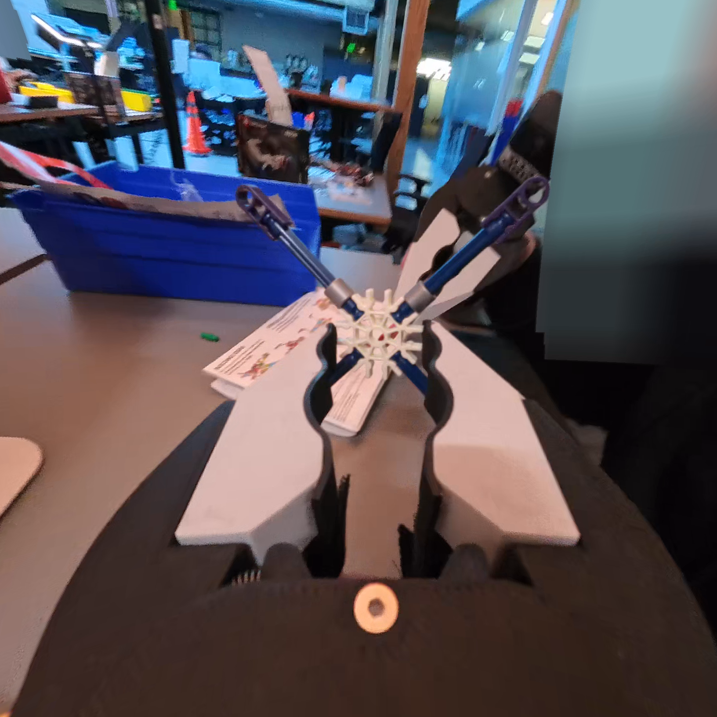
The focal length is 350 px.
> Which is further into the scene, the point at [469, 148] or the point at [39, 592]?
The point at [469, 148].
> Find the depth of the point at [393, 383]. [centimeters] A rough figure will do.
Approximately 36 cm.
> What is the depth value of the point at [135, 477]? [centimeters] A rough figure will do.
Approximately 25 cm.
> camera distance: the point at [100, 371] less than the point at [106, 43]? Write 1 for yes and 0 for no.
1
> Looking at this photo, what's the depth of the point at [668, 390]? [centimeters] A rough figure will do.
Approximately 26 cm.
